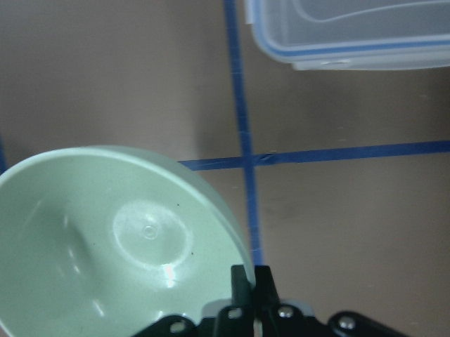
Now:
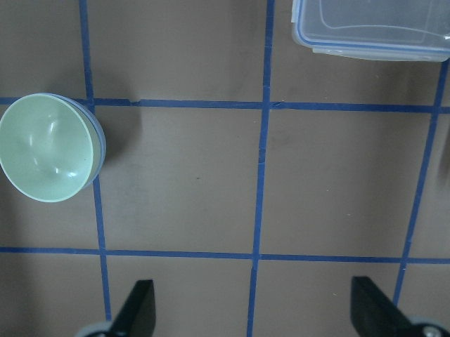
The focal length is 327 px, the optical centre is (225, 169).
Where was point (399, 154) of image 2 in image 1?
out of view
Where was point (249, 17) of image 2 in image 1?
[204, 35]
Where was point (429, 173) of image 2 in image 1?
out of view
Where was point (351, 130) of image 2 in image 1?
[393, 187]
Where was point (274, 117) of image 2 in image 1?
[265, 178]
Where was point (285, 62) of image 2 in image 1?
[267, 92]
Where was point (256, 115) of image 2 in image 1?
[237, 177]
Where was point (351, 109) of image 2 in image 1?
[389, 153]
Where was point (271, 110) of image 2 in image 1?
[257, 167]
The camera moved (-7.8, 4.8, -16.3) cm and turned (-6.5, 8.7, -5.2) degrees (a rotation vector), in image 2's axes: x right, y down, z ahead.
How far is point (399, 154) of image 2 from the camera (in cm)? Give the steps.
Same point in image 1: out of view, so can't triangulate
Depth by eye ~ 46.7 cm
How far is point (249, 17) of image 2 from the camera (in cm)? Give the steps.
Same point in image 1: (204, 35)
Lens distortion: small
With the camera's turn undone = (204, 35) rotated by (6.5, -8.7, 5.2) degrees = (166, -18)
Shift in x = 166 - 249 = -83 px
Pixels from centre = 166 - 225 = -59 px
Depth = (focal length * move right - pixels from centre * move ahead) / shift = (327 * (-7.8) - (-59) * (-16.3)) / (-83) = (-2550.6 - 961.7) / (-83) = -3512.3 / (-83) = 42.3 cm
